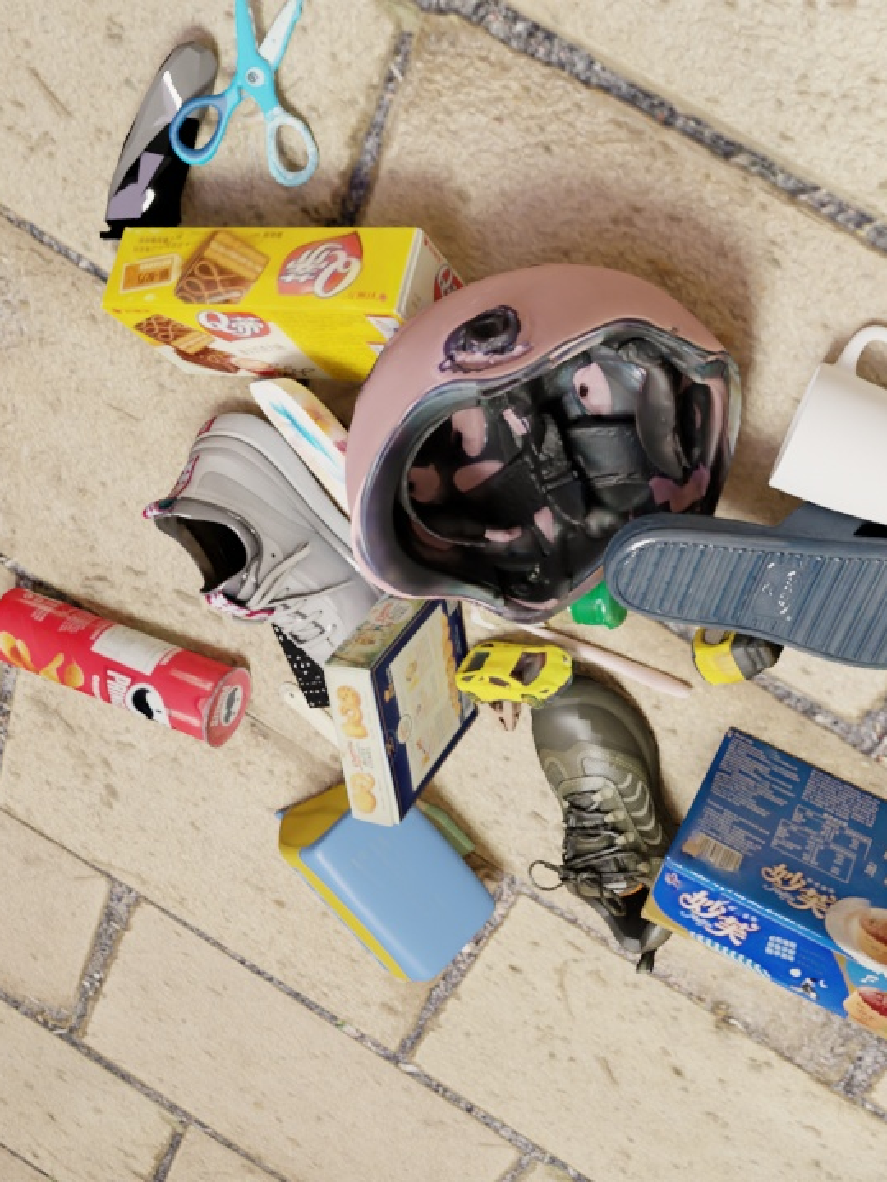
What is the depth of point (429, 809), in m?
1.296
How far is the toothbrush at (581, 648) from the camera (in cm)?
113.9
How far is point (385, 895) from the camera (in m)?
1.265
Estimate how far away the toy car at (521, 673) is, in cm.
113.8
